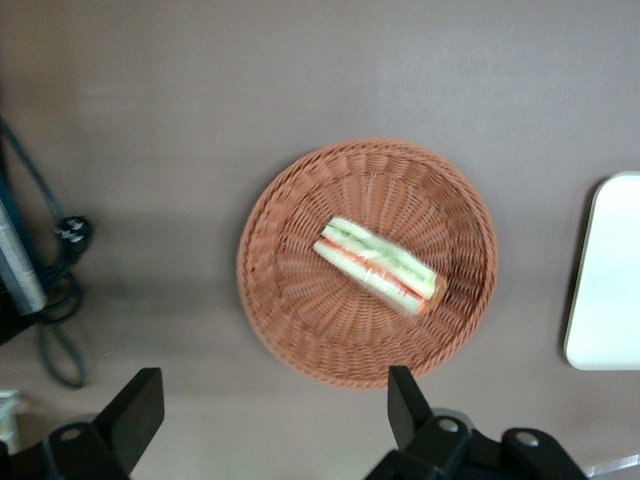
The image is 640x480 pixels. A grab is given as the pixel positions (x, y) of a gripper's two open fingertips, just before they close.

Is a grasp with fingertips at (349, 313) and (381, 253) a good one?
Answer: No

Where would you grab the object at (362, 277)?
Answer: [[396, 315], [415, 249]]

